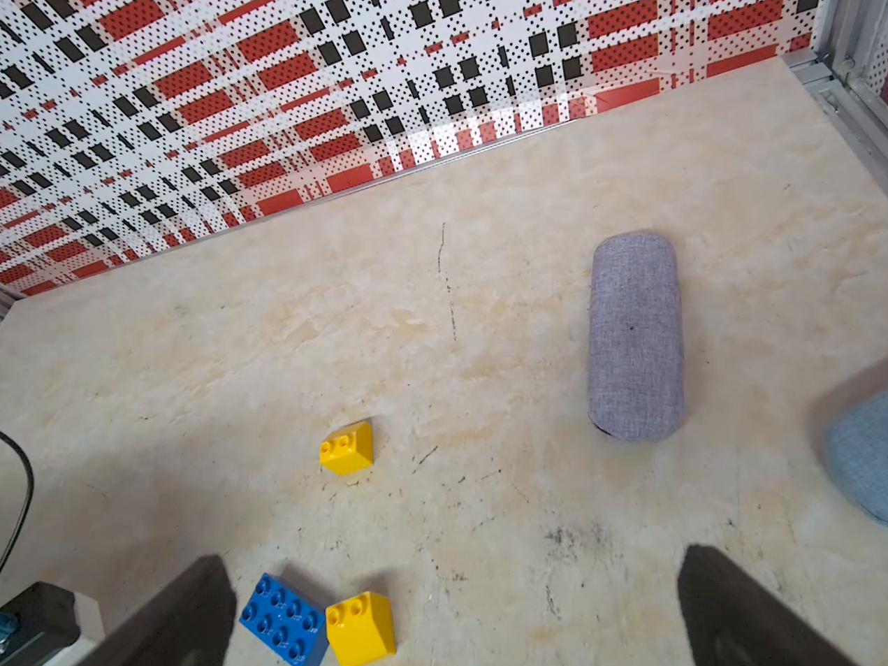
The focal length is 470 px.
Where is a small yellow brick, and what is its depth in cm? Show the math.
Position in the image: (360, 634)
Edge pixels: (330, 642), (392, 618)
Size in the image = √((392 − 330)² + (642 − 618)²) = 66 px
True size ≈ 4.0 cm
Depth = focal length × true size / size in the image = 470 × 4.0 / 66 = 28.5 cm
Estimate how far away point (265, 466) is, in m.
0.42
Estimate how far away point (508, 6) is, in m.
0.48
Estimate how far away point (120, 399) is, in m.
0.54
